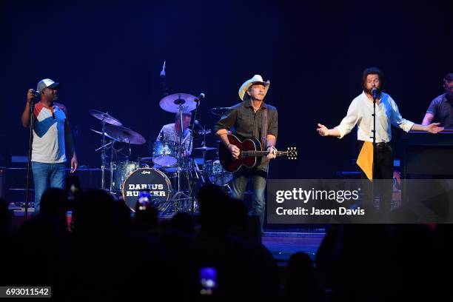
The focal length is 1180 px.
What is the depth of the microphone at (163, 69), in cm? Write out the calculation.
Edges: (163, 60), (163, 77)
Physical size across the line of sight ≈ 36.7 cm
Size in pixels = 77 − 60 = 17 px
Distance from the camera = focal length × physical size / size in pixels = 1180 × 36.7 / 17 = 2547.4 cm
